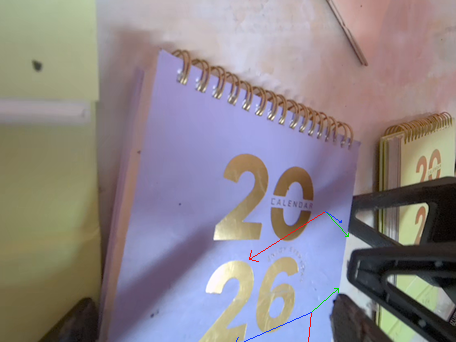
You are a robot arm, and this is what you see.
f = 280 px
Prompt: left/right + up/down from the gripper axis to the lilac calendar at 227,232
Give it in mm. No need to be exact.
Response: Right: 7 millimetres; up: 8 millimetres

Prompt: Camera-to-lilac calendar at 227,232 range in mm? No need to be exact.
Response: 116 millimetres

